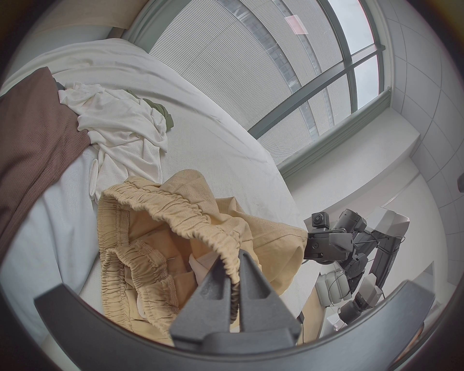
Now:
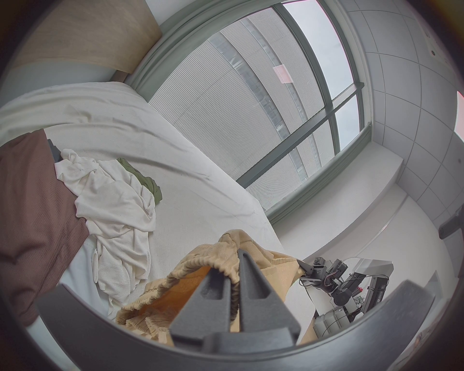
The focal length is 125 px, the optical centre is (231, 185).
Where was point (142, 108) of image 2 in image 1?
[143, 56]
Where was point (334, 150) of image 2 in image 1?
[351, 108]
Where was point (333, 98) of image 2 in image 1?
[352, 53]
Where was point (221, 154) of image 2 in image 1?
[230, 102]
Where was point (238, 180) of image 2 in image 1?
[248, 130]
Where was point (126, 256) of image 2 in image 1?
[133, 164]
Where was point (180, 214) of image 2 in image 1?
[193, 144]
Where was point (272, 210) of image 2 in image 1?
[283, 165]
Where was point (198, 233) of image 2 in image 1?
[213, 164]
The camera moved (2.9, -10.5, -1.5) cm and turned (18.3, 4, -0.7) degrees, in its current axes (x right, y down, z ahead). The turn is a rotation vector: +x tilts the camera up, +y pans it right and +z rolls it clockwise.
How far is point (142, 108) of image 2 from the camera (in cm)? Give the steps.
Same point in image 1: (143, 56)
Lens distortion: too large to triangulate
Depth by eye ≈ 62.0 cm
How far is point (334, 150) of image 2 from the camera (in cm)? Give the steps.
Same point in image 1: (351, 108)
Lens distortion: too large to triangulate
Depth by eye ≈ 173.9 cm
